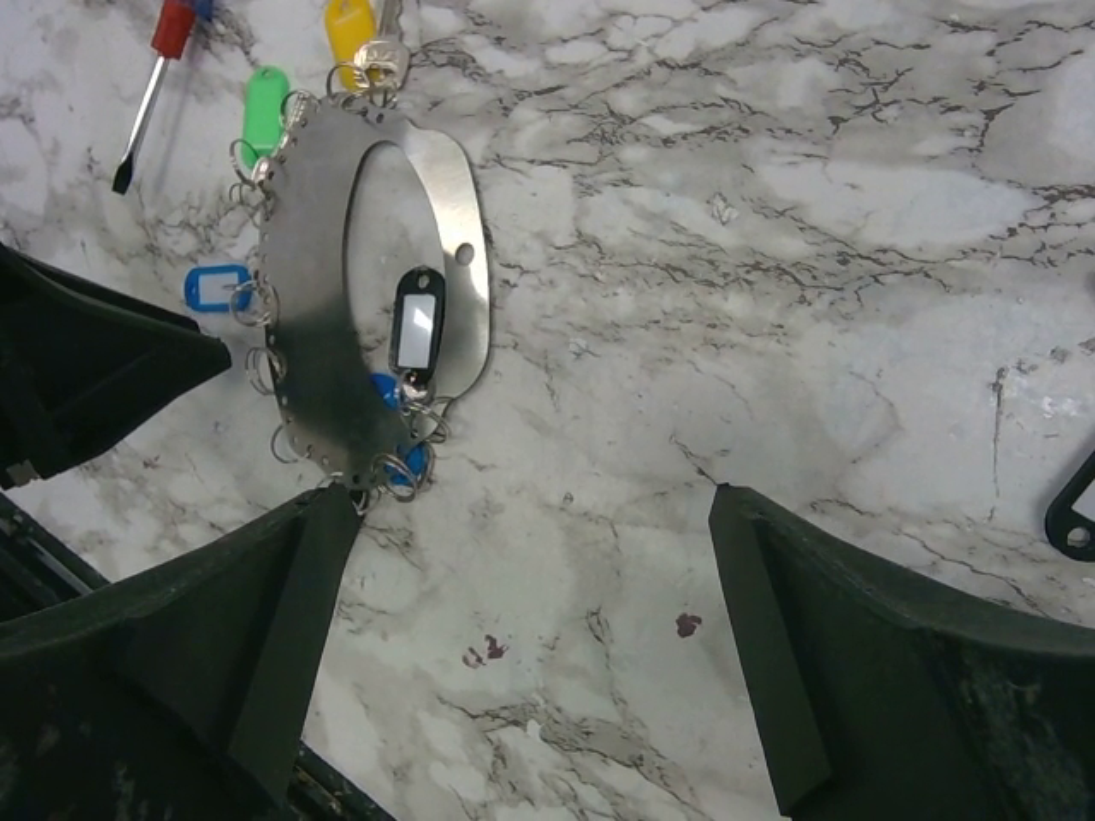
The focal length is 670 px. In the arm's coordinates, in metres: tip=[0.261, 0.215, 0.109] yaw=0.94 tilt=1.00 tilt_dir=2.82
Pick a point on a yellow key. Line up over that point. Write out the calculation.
Yellow key: at (351, 26)
Going straight down, the gripper lands at: (656, 483)
Gap right in the image ~ -0.129 m
Gap up in the image ~ 0.200 m
Image right, in the arm's axes = (cos(yaw), sin(yaw)) = (cos(0.94), sin(0.94)) = (0.590, 0.808)
Image up, in the arm's axes = (-sin(yaw), cos(yaw)) = (-0.808, 0.590)
Move = gap right * image right + gap up * image up = -0.129 * (0.590, 0.808) + 0.200 * (-0.808, 0.590) = (-0.238, 0.014) m
Target = tip + move = (0.261, 0.215) + (-0.238, 0.014) = (0.023, 0.229) m
Length of the move = sqrt((-0.238)**2 + 0.014**2) = 0.238 m
Lined up before the move (within 0.02 m)? 0.238 >= 0.02, so no
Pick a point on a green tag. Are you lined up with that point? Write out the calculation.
Green tag: at (267, 86)
Going straight down, the gripper lands at: (656, 483)
Gap right in the image ~ -0.183 m
Gap up in the image ~ 0.187 m
Image right, in the arm's axes = (cos(yaw), sin(yaw)) = (cos(0.94), sin(0.94)) = (0.590, 0.808)
Image up, in the arm's axes = (-sin(yaw), cos(yaw)) = (-0.808, 0.590)
Move = gap right * image right + gap up * image up = -0.183 * (0.590, 0.808) + 0.187 * (-0.808, 0.590) = (-0.259, -0.038) m
Target = tip + move = (0.261, 0.215) + (-0.259, -0.038) = (0.002, 0.177) m
Length of the move = sqrt((-0.259)**2 + (-0.038)**2) = 0.262 m
Lined up (within 0.02 m)? 0.262 >= 0.02, so no
